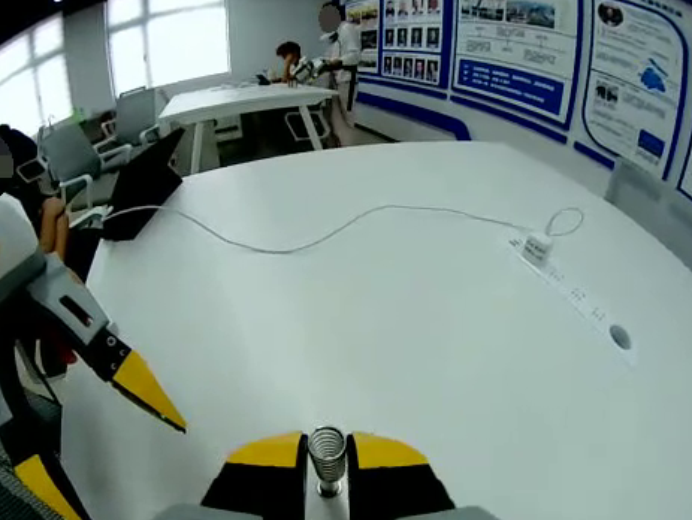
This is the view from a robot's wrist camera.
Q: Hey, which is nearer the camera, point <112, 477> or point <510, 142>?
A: point <112, 477>
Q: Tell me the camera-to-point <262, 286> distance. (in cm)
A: 33.1 cm
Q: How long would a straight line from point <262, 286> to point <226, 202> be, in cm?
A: 23.9 cm
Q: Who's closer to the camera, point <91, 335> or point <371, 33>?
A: point <91, 335>
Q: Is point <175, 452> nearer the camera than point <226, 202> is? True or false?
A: true
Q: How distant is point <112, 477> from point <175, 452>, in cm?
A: 6.2 cm
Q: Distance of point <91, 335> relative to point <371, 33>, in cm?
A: 416.9 cm
